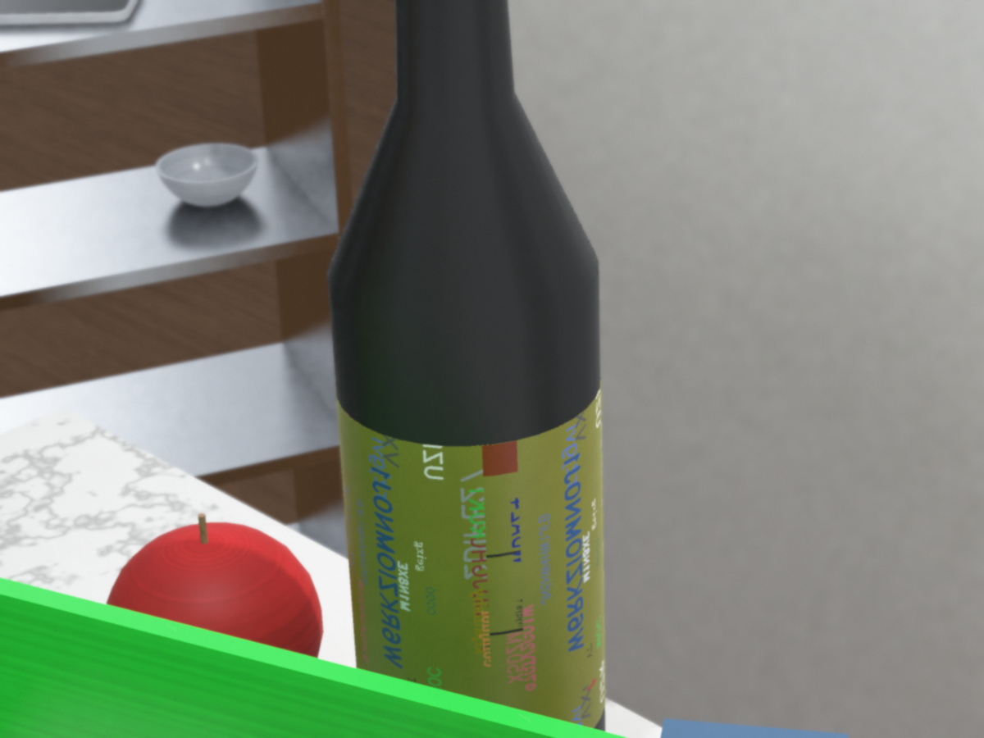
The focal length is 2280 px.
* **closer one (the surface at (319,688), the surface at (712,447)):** the surface at (319,688)
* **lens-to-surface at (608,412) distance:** 108.1 centimeters
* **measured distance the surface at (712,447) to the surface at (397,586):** 41.0 centimeters
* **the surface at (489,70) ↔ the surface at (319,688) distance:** 16.6 centimeters
